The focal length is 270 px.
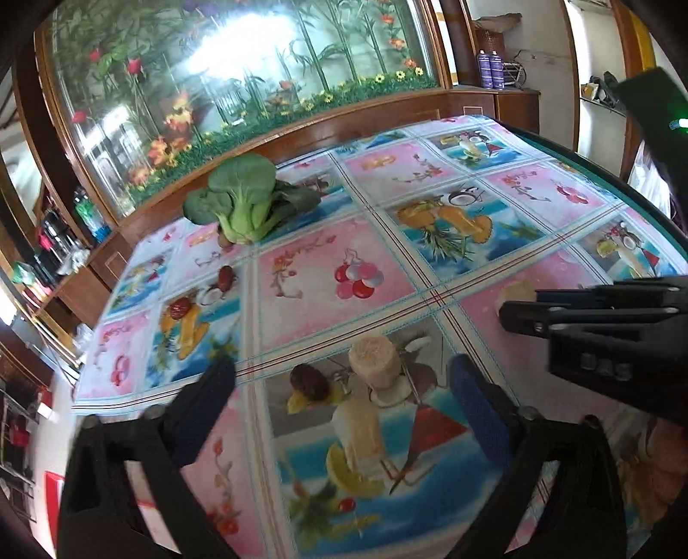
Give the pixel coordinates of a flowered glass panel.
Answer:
[241, 86]

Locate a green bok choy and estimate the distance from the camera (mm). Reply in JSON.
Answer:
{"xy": [245, 202], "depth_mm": 273}

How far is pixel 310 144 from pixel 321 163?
740 mm

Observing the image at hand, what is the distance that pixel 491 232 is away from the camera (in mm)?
211

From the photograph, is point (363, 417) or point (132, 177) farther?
point (132, 177)

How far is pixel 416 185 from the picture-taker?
299 mm

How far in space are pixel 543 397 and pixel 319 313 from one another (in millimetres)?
169

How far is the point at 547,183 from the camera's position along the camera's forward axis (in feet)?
0.792

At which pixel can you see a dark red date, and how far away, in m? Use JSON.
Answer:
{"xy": [308, 381], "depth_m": 0.149}

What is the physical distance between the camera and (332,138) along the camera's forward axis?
1021mm

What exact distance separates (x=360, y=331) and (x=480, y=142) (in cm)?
38.0

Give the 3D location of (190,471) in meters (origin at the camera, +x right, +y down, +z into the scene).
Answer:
(-0.107, 0.133, 0.129)

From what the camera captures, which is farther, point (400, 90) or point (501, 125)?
point (400, 90)

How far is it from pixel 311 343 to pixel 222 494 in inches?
5.00

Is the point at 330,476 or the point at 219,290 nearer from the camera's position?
the point at 330,476

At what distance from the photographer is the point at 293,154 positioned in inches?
40.07

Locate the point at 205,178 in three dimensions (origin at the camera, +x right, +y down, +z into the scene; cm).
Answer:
(-57.4, -44.7, 95.3)

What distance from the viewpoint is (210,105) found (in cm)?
84.8

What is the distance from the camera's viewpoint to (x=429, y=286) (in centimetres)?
19.0

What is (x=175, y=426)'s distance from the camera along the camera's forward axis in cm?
6.0
